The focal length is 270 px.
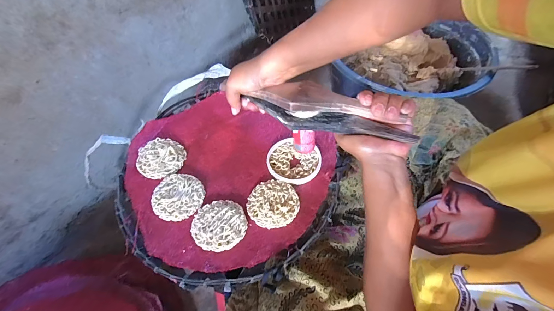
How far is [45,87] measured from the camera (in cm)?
44.0

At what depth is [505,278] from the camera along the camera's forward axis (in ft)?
0.551

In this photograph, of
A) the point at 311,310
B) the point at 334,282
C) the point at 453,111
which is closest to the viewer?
the point at 311,310

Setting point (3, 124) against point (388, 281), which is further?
point (3, 124)

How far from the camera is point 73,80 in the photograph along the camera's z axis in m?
0.477

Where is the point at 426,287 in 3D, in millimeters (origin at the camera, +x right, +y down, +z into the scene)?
(129, 115, 231)

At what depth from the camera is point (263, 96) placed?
0.383 meters

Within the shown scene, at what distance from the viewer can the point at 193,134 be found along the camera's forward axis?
0.480 metres

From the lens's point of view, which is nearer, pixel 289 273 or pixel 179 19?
pixel 289 273

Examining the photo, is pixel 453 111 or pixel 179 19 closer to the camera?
pixel 453 111

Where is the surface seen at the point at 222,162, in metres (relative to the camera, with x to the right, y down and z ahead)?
(-0.091, 0.012, 0.445)

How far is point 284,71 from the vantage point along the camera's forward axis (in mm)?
363

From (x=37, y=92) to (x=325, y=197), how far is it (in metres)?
0.493

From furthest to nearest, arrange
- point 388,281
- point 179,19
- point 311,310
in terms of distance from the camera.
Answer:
point 179,19 → point 311,310 → point 388,281

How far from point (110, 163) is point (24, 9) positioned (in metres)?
0.316

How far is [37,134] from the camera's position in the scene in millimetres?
456

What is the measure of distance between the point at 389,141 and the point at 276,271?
8.56 inches

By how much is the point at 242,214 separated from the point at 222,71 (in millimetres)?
276

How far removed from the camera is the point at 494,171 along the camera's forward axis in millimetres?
227

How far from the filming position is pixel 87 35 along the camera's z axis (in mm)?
469

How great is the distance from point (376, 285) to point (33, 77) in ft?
1.885

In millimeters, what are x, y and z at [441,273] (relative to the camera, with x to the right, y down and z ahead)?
(133, 96, 215)

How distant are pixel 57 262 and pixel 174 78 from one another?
482 mm
